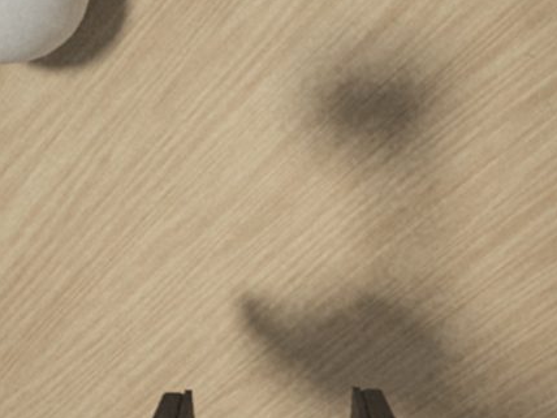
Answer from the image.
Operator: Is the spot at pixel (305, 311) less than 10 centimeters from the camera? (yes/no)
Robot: no
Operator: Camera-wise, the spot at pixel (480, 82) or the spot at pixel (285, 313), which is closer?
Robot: The spot at pixel (480, 82).
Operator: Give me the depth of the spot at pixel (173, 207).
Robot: It's roughly 18.5 centimeters from the lens.
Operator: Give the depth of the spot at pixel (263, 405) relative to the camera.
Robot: About 21.7 centimeters from the camera.
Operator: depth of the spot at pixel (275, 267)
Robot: Around 19.3 centimeters.
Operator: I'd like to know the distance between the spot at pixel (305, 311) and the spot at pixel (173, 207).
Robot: Roughly 7.3 centimeters.
